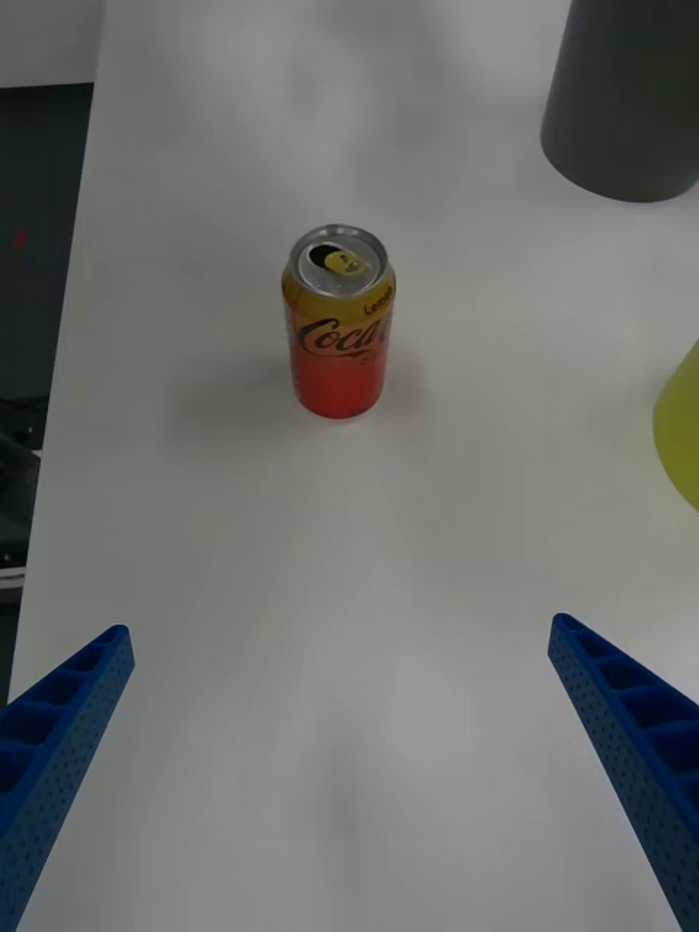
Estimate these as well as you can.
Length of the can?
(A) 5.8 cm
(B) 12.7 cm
B
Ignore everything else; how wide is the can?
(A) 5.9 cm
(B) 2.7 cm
A
